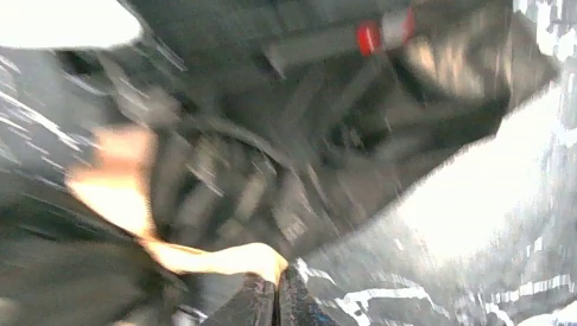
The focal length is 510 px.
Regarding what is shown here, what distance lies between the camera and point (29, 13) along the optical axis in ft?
0.383

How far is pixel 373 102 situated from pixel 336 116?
1.8cm

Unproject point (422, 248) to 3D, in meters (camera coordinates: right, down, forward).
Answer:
(0.064, 0.041, 0.242)

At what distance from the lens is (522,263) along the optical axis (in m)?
0.240

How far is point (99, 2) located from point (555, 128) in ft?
0.675

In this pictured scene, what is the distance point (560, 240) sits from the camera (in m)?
0.239

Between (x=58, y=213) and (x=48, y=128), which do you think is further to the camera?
(x=48, y=128)

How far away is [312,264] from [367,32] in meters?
0.127

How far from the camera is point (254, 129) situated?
20.9cm

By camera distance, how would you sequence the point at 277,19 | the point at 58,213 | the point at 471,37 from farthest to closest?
the point at 471,37 > the point at 58,213 > the point at 277,19

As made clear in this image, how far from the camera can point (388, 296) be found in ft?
0.797

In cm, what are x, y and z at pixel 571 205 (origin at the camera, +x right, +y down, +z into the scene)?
(13.3, 2.0, 23.9)

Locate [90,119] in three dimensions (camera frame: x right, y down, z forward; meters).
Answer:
(-0.096, -0.021, 0.250)

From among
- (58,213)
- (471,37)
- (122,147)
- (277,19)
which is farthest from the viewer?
(122,147)

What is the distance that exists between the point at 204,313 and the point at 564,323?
0.172 meters

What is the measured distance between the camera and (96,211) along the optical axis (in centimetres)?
20.0

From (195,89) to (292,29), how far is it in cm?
3.1

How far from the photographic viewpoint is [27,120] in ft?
0.824

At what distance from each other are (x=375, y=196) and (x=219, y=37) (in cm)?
12.1

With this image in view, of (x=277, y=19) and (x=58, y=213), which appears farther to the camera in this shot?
(x=58, y=213)

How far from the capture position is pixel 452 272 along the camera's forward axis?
0.242 m

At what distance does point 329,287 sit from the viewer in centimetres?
24.4

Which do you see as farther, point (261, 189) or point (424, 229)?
point (424, 229)
